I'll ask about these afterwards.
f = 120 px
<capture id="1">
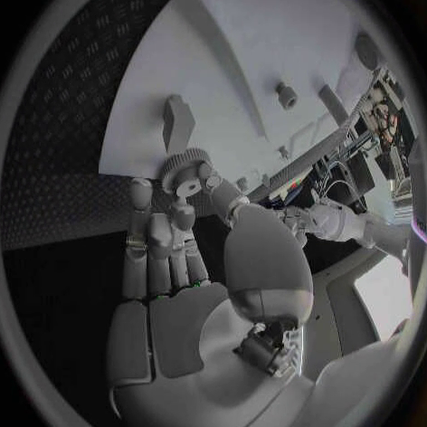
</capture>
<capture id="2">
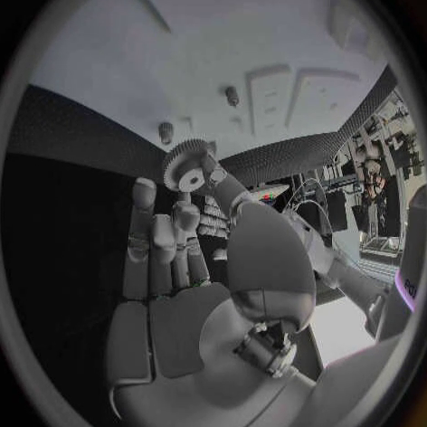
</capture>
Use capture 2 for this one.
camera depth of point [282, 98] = 12.2 cm
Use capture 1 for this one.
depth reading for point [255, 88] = 6.3 cm
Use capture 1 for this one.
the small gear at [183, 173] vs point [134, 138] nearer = Point [134, 138]
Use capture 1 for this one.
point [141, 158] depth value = 9.0 cm
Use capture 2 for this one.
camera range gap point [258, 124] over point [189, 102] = 5.2 cm
